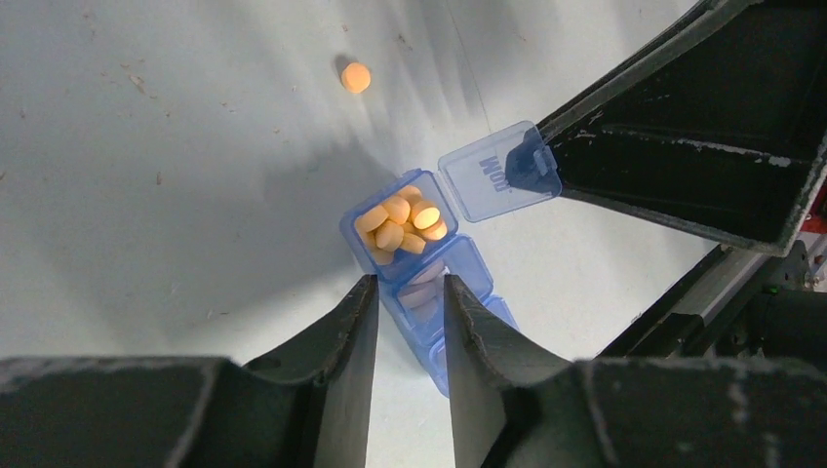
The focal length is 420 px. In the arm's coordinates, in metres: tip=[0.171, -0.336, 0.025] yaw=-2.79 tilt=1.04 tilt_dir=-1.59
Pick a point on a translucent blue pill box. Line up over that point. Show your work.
Translucent blue pill box: at (500, 171)
Where the gripper would land: (411, 288)
Gap right in the image: about 0.024 m
Gap up in the image: about 0.041 m
Image right, in the arm's axes = (cos(yaw), sin(yaw)) = (cos(-2.79), sin(-2.79)) = (-0.939, -0.344)
Image up, in the arm's axes = (-sin(yaw), cos(yaw)) = (0.344, -0.939)
Move = gap right * image right + gap up * image up = 0.024 * (-0.939, -0.344) + 0.041 * (0.344, -0.939) = (-0.008, -0.047) m
New position = tip + move = (0.171, -0.336) + (-0.008, -0.047) = (0.163, -0.383) m
Distance to move = sqrt((-0.008)^2 + (-0.047)^2) = 0.048 m
Already lined up (within 0.02 m)? 0.048 >= 0.02, so no
